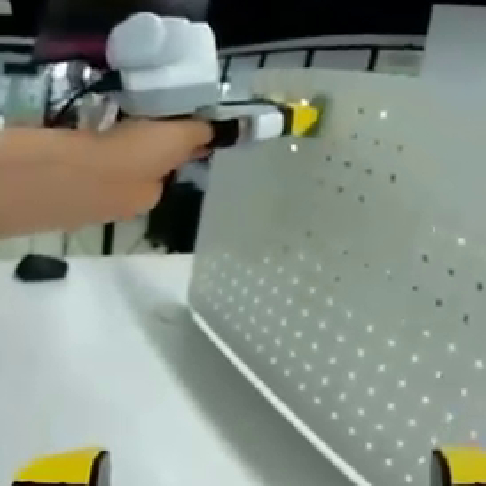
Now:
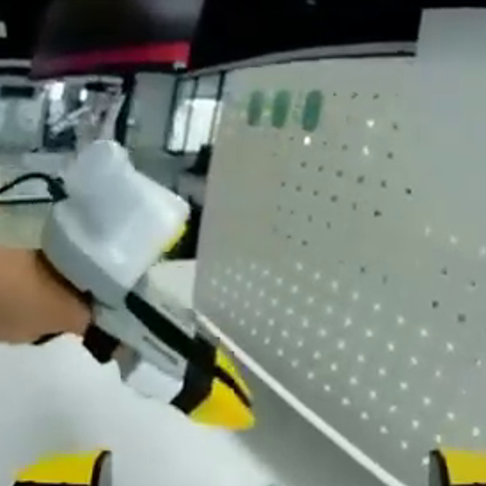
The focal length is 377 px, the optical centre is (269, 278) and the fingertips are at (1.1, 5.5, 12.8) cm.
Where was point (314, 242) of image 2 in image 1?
[318, 235]
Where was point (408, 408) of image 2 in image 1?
[405, 409]
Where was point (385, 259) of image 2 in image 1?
[390, 256]
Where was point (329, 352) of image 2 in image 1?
[325, 355]
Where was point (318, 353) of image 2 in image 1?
[313, 358]
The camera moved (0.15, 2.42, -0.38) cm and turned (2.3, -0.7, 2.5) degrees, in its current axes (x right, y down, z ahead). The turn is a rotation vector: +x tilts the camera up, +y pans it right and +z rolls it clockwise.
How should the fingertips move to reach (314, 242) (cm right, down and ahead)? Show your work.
In image 1: (318, 235)
Lens distortion: small
Without the rotation = (318, 235) rotated by (-2.3, 0.7, -2.5) degrees = (321, 248)
Shift in x = 321 - 314 = 7 px, too small to triangulate
Depth by eye ≈ 37.2 cm
Right of the camera ≈ 4.5 cm
Down from the camera ≈ -3.7 cm
Offset = (right, down, depth) - fingertips = (4.5, -3.7, 37.2) - (1.1, 5.5, 12.8) = (3.4, -9.2, 24.4) cm
Between the fingers? no
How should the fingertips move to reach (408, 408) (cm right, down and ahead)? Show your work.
In image 1: (405, 409)
Lens distortion: too large to triangulate
Depth by eye ≈ 29.5 cm
Right of the camera ≈ 12.0 cm
Down from the camera ≈ 11.2 cm
Offset = (right, down, depth) - fingertips = (12.0, 11.2, 29.5) - (1.1, 5.5, 12.8) = (10.9, 5.7, 16.7) cm
Between the fingers? no
